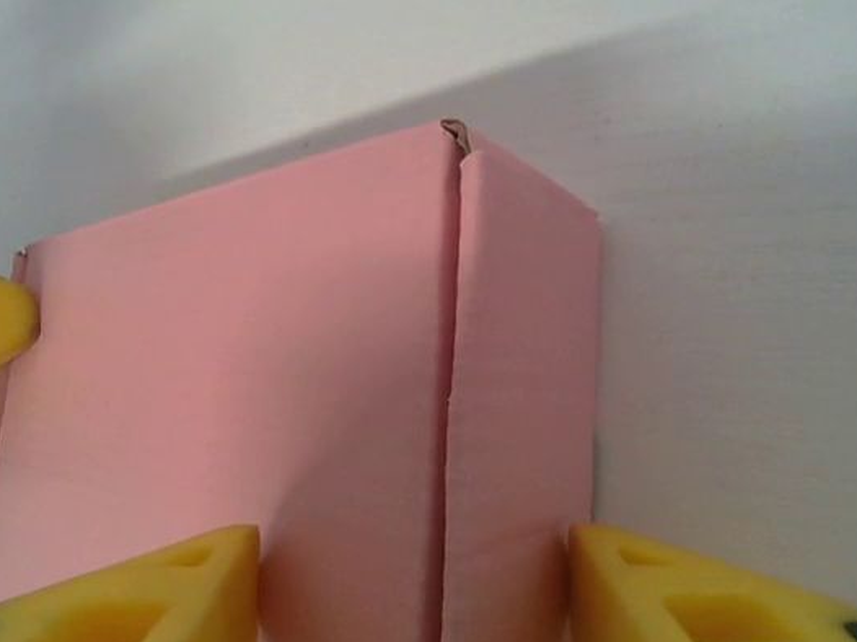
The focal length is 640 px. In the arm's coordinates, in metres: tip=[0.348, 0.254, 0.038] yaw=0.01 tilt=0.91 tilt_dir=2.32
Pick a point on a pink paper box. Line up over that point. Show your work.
Pink paper box: pixel (334, 351)
Spot straight below the gripper: (421, 550)
Error right in the picture ≈ -0.003 m
Error up in the picture ≈ 0.028 m
Picture right, in the arm's axes = (cos(yaw), sin(yaw)) = (cos(0.01), sin(0.01)) = (1.000, 0.010)
Picture up, in the arm's axes = (-sin(yaw), cos(yaw)) = (-0.010, 1.000)
Move = error right · picture right + error up · picture up = -0.003 · (1.000, 0.010) + 0.028 · (-0.010, 1.000) = (-0.003, 0.028) m
Goal = tip + move = (0.348, 0.254) + (-0.003, 0.028) = (0.345, 0.282) m
Length of the move = √((-0.003)² + 0.028²) = 0.028 m
Lined up to begin with (within 0.02 m)? 0.028 ≥ 0.02, so no
